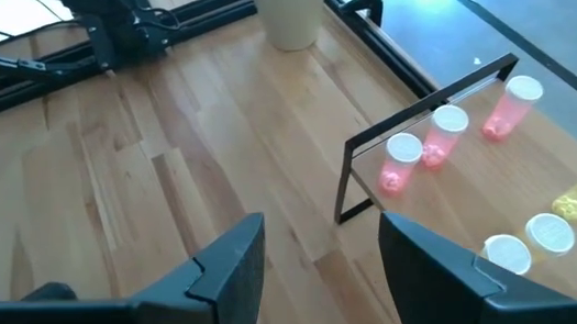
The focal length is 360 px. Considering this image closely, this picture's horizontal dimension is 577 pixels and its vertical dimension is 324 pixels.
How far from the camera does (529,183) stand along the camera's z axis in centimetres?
31.4

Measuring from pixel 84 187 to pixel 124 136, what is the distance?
0.310 ft

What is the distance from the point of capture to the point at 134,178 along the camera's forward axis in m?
0.510

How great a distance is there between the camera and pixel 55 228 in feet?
1.559

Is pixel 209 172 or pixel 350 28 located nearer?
pixel 209 172

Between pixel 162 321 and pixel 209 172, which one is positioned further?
pixel 209 172

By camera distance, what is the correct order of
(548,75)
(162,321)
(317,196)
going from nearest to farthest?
(162,321) < (317,196) < (548,75)

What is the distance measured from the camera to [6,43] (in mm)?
675

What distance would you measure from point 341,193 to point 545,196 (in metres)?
0.186

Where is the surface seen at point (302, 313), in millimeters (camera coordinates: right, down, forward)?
(17, 174, 405)

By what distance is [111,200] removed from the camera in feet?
1.619

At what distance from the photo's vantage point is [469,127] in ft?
1.142

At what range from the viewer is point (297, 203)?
476 millimetres

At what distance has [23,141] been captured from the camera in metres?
0.556

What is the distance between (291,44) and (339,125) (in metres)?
0.179

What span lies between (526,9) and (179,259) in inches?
88.52

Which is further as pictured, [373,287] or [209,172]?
[209,172]

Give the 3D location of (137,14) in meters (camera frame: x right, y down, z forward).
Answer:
(-0.259, -0.253, 0.615)

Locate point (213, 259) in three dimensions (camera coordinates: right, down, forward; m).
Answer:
(-0.015, 0.020, 0.073)

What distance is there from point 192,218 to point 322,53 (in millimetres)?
355

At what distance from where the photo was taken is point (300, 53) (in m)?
0.624

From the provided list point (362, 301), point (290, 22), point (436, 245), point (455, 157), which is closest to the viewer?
point (436, 245)
